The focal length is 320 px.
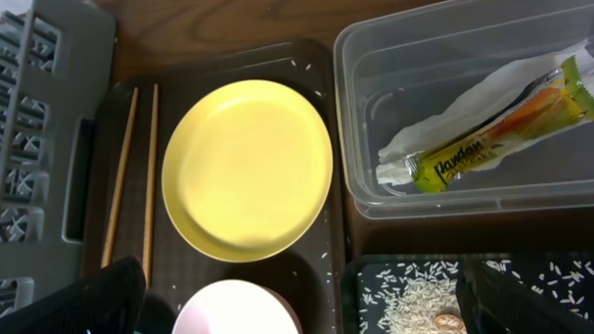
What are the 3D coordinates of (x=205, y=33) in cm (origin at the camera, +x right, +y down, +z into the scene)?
(-11.5, -16.7, 39.8)

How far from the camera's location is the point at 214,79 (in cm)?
37.3

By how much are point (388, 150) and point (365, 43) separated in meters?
0.092

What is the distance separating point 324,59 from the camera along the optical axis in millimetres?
338

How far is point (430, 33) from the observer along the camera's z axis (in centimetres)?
23.4

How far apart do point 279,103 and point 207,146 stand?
3.66 inches

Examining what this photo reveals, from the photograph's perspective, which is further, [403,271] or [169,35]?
[169,35]

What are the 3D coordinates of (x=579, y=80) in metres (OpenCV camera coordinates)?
(0.202, -0.061, 0.225)

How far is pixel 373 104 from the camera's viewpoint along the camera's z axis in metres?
0.311

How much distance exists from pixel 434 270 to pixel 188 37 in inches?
15.11

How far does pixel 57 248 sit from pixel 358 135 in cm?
34.3

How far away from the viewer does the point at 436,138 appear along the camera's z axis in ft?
0.845

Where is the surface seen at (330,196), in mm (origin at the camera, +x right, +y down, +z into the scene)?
(32, 28, 303)

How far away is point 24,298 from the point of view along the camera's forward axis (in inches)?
12.32

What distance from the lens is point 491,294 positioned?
0.079m

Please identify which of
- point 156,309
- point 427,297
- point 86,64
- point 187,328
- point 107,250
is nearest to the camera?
point 427,297

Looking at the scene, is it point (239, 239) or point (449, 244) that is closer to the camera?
point (449, 244)

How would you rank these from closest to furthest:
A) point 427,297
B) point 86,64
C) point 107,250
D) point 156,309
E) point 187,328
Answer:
point 427,297 < point 187,328 < point 156,309 < point 107,250 < point 86,64

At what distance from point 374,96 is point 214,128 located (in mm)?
175

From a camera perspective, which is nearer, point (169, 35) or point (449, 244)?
point (449, 244)

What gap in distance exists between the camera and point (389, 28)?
223 millimetres

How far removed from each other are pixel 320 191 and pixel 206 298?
0.484 ft

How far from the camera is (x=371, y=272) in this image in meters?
0.282
